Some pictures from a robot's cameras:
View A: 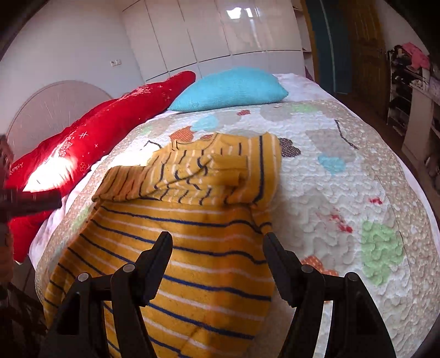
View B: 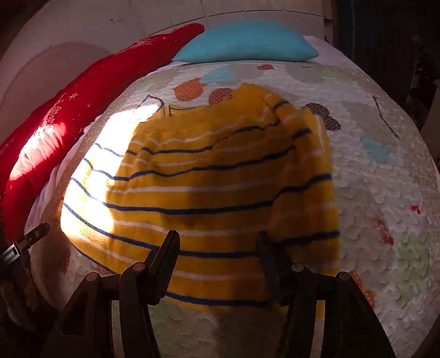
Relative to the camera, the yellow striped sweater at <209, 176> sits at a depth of 15.7 cm.
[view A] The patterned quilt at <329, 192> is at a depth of 21.0 cm.
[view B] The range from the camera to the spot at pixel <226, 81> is 32.9 cm.
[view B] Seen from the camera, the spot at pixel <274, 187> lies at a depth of 14.0 cm.
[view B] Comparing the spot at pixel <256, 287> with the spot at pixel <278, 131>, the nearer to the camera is the spot at pixel <256, 287>.
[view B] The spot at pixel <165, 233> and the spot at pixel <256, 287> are 9.6 cm apart.
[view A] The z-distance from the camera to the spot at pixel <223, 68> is 163.6 cm.
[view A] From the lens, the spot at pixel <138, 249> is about 21.5 cm away.
